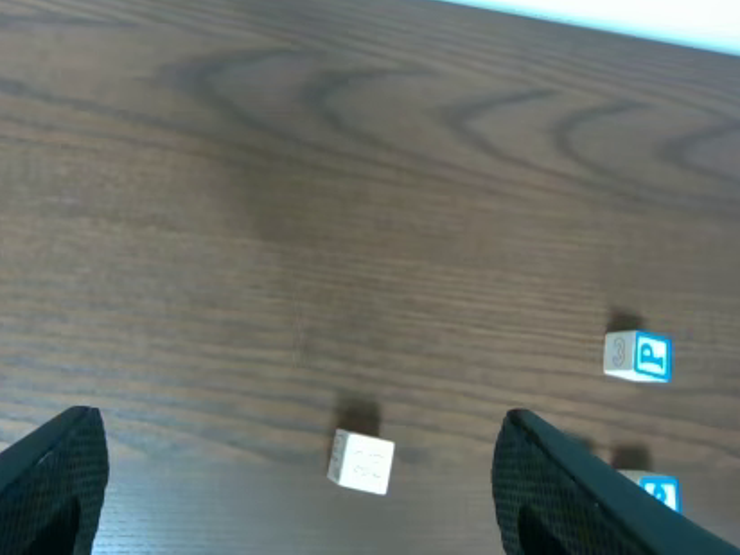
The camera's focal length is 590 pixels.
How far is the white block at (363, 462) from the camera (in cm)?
34.4
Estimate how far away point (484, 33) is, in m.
0.473
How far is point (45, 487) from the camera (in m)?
0.077
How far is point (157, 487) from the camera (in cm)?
34.7
